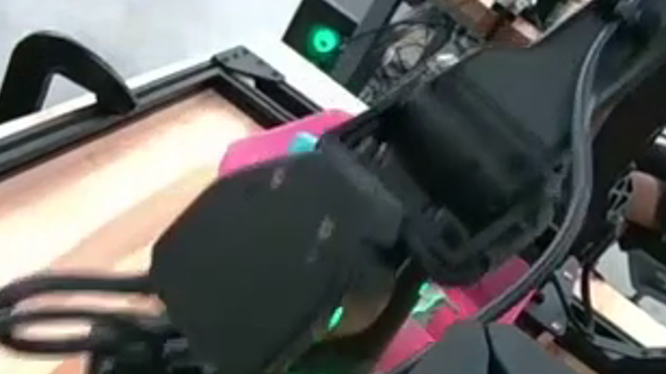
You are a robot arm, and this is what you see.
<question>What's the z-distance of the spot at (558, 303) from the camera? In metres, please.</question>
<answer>0.683 m</answer>
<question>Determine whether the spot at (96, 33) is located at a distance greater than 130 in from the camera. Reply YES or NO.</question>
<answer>NO</answer>
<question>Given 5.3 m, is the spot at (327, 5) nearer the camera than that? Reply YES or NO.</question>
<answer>YES</answer>
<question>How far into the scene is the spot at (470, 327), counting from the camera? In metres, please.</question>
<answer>0.097 m</answer>
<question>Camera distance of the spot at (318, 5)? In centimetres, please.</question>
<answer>214.7 cm</answer>
